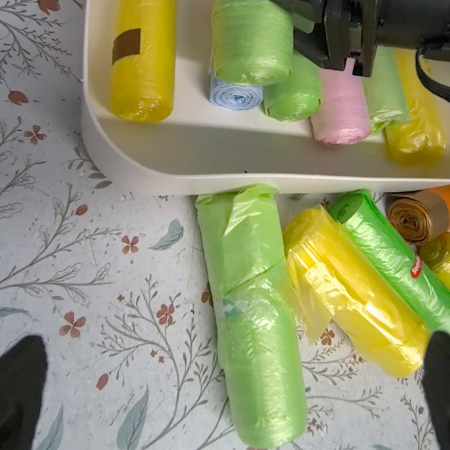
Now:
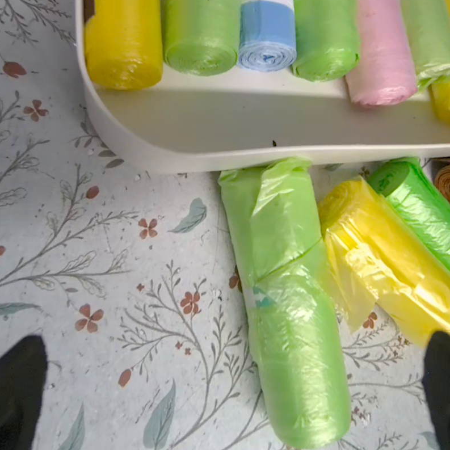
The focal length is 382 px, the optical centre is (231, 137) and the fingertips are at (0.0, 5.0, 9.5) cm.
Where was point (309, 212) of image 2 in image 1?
[274, 233]
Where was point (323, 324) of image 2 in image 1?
[283, 333]
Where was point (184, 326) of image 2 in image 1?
[159, 335]
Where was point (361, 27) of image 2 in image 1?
[324, 76]
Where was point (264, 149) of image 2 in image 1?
[236, 174]
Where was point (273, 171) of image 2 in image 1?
[244, 195]
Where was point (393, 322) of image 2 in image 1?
[349, 339]
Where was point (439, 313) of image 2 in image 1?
[387, 328]
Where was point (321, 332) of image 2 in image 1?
[281, 340]
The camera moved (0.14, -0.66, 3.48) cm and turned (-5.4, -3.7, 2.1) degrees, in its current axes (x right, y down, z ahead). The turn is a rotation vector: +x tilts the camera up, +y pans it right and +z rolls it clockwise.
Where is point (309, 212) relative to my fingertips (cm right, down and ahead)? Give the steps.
In image 1: (274, 233)
Lens distortion: small, but non-square pixels can throw off triangulation
Estimated depth ≈ 23.1 cm
Right of the camera ≈ 4.7 cm
Down from the camera ≈ 4.3 cm
Offset = (right, down, depth) - fingertips = (4.7, 4.3, 23.1) - (0.0, 5.0, 9.5) = (4.7, -0.7, 13.6) cm
Between the fingers? no
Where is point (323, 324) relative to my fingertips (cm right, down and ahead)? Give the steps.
In image 1: (283, 333)
Lens distortion: small
With the camera's turn undone = (283, 333) rotated by (5.4, 3.7, -2.1) degrees = (312, 289)
Disparity in y = 289 - 324 = -35 px
Pixels from centre = 289 - 137 = 152 px
Depth = (focal length · move down - pixels from centre · move ahead) / disparity = (382 · (-0.66) - 152 · 3.48) / (-35) = (-252.12 - 528.96) / (-35) = -781.08 / (-35) = 22.3 cm
Right of the camera ≈ 5.3 cm
Down from the camera ≈ 10.3 cm
Offset = (right, down, depth) - fingertips = (5.3, 10.3, 22.3) - (0.0, 5.0, 9.5) = (5.3, 5.3, 12.8) cm
Between the fingers? no
